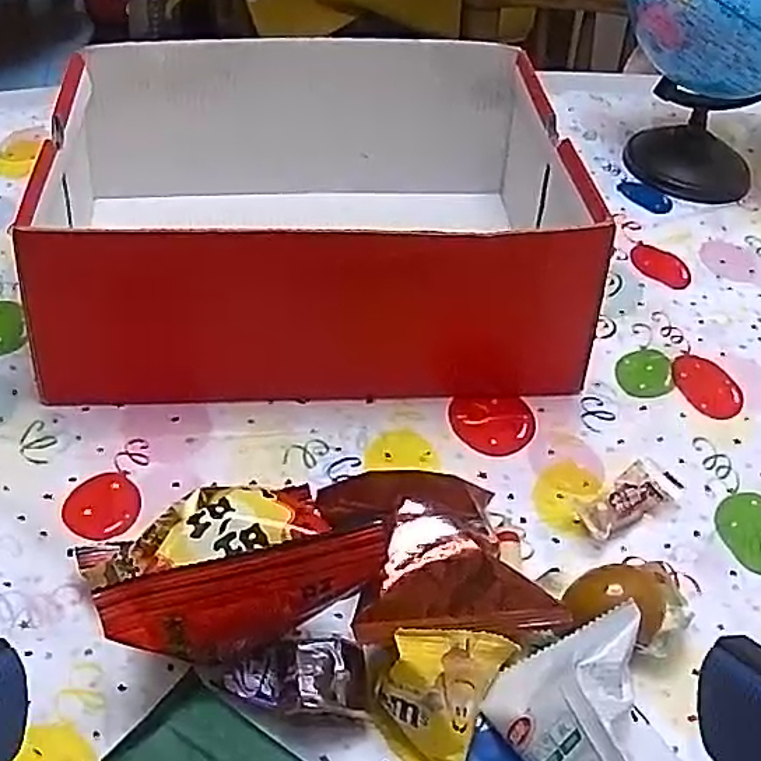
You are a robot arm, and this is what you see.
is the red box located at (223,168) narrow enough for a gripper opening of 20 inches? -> Yes.
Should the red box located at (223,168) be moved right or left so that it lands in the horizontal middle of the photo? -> Right.
